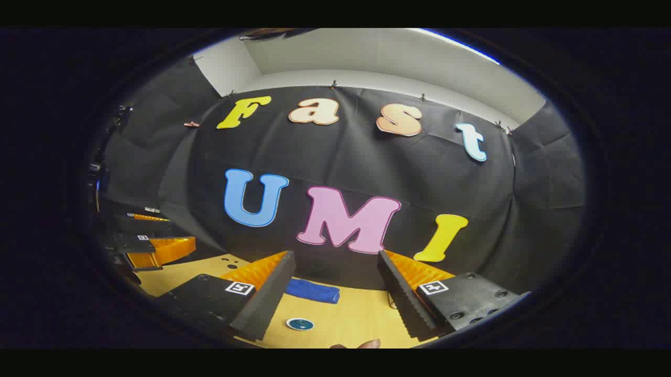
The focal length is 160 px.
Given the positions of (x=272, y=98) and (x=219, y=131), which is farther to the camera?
(x=272, y=98)

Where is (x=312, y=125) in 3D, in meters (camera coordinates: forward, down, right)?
(0.623, -0.378, -0.102)

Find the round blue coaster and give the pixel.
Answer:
(300, 324)

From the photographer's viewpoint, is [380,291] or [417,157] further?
[380,291]

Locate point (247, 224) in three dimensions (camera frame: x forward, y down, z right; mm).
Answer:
(686, 131, -438)

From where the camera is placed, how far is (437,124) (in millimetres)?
543

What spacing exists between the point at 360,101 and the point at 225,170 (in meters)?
0.76

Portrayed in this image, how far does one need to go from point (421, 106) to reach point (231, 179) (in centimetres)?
103.8

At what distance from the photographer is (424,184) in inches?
23.27

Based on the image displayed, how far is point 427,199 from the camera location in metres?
0.60

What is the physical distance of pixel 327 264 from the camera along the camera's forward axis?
0.67m

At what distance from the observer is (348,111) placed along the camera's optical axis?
1.975 feet

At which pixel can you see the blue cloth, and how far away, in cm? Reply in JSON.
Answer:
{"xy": [313, 289], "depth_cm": 67.0}

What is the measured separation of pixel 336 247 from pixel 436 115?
87.8cm

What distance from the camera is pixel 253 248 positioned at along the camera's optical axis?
0.70m

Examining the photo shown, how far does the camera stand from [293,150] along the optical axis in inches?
25.17

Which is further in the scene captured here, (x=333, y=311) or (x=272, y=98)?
(x=272, y=98)

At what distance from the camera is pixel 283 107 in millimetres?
637

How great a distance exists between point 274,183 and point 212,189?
1.176 ft

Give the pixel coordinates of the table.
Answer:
(351, 324)
